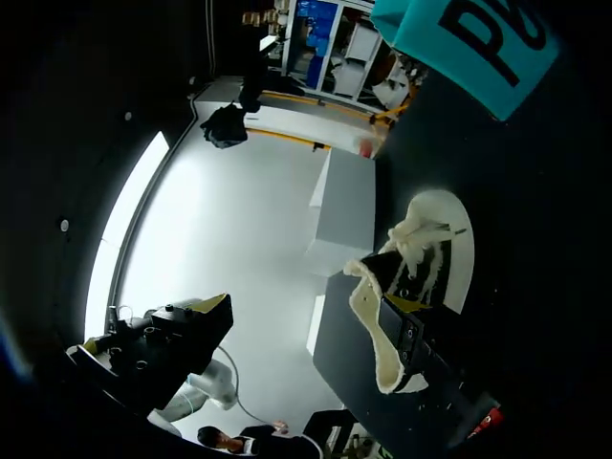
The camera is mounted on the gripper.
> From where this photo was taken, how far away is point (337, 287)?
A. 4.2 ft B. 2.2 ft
B. 2.2 ft
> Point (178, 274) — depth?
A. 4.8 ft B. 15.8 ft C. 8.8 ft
A. 4.8 ft
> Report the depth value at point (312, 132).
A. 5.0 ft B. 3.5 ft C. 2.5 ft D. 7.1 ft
D. 7.1 ft
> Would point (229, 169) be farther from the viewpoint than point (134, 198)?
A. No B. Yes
B. Yes
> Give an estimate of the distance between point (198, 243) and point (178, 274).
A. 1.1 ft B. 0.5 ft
A. 1.1 ft
